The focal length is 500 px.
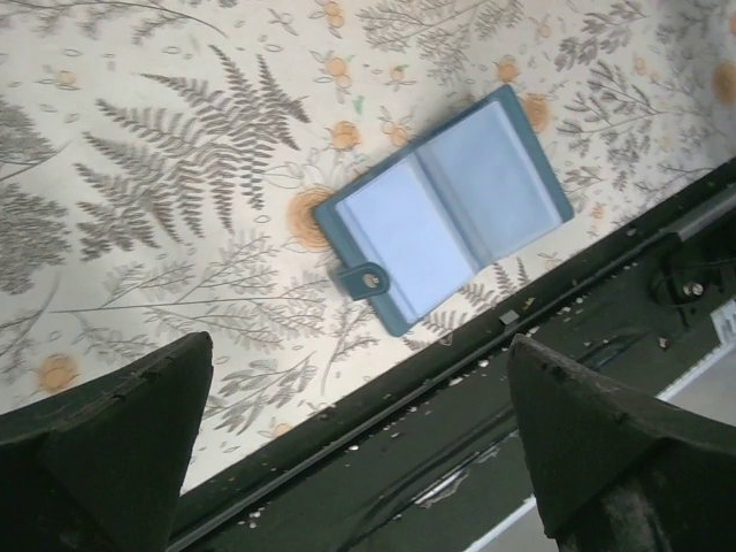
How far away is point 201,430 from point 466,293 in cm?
20.1

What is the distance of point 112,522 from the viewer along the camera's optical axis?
8.9 cm

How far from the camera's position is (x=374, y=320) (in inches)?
13.19

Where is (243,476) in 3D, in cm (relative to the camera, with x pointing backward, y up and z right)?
(-31.0, -12.7, -7.9)

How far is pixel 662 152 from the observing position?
42.6 cm

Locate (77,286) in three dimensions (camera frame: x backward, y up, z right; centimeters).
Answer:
(-27.1, -0.6, -16.1)

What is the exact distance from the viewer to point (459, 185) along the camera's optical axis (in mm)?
331

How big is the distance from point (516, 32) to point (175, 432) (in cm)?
36.7

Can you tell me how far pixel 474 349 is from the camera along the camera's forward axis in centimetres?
37.0

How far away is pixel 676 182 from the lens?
0.433 m

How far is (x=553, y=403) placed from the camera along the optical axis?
0.364 ft

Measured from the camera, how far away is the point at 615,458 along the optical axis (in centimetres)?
8.4

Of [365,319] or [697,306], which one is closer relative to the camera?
[365,319]

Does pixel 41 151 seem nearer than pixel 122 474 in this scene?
No

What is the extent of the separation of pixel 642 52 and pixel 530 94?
12.3cm

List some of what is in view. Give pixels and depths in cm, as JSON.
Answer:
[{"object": "black rail", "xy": [467, 344], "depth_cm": 36.6}]

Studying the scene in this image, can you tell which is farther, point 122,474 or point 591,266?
point 591,266

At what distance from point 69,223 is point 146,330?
0.072 meters
